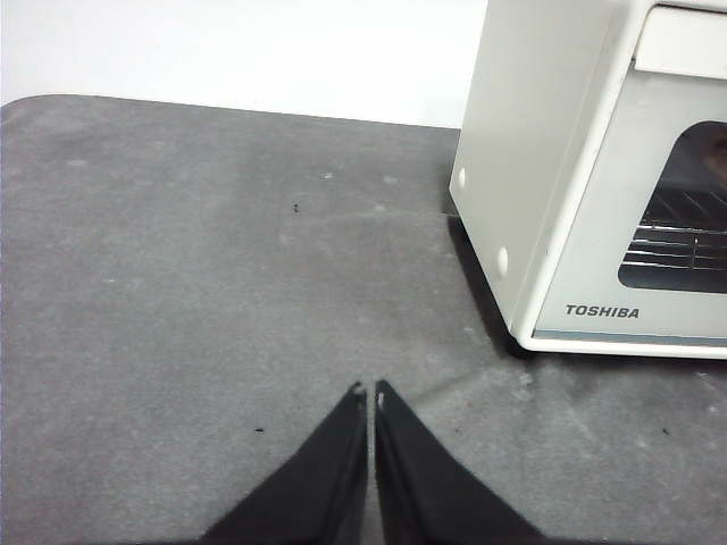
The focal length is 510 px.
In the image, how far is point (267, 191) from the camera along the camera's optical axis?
1.567 feet

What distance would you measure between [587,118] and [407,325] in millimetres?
167

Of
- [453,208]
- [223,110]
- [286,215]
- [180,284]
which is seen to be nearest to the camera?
[180,284]

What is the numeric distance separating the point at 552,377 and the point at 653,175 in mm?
132

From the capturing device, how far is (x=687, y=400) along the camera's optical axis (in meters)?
0.305

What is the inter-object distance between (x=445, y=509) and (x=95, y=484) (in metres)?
0.205

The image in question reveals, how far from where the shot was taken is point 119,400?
0.850ft

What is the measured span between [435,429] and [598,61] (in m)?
0.185

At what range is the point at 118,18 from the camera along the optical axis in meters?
0.602

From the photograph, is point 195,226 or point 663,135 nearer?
point 663,135

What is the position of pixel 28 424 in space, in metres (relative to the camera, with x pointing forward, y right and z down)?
(0.241, -0.160, 0.071)

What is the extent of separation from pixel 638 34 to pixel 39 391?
312 millimetres

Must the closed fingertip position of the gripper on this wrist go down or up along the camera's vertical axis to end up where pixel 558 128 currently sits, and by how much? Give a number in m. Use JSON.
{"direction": "up", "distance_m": 0.097}

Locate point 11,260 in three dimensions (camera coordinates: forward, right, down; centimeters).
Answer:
(34.6, -24.1, -0.8)

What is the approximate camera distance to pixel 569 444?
0.266 m

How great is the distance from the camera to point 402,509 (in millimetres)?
75

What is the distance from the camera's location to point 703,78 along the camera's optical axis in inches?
8.18

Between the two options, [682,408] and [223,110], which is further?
[223,110]

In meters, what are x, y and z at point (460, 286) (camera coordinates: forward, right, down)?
(0.379, 0.065, 0.010)

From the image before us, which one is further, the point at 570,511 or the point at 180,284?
the point at 180,284

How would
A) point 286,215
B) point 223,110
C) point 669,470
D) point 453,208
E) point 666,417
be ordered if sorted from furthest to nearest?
point 223,110 > point 453,208 > point 286,215 > point 666,417 > point 669,470

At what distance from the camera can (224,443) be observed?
0.802 feet

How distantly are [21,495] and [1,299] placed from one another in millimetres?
149

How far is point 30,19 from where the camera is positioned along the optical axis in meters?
0.595

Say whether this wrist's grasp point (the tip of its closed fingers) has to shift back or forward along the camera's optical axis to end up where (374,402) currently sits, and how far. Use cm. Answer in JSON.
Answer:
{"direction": "back", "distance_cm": 1.8}

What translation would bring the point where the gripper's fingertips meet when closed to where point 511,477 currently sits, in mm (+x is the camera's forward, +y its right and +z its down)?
(123, 65, 68)

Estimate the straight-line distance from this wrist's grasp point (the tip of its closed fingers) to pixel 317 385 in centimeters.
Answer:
16.4
